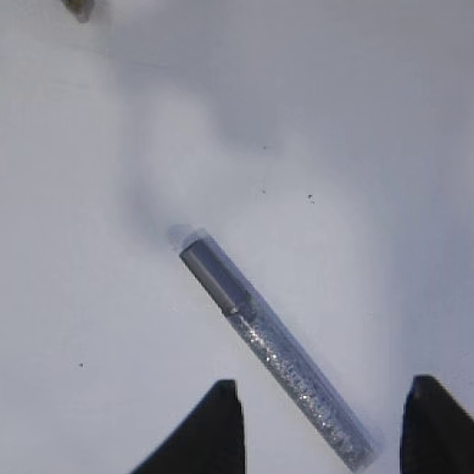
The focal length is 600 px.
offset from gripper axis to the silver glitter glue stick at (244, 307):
3.0 cm to the left; 4.3 cm down
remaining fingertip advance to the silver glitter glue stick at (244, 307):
12.0 cm
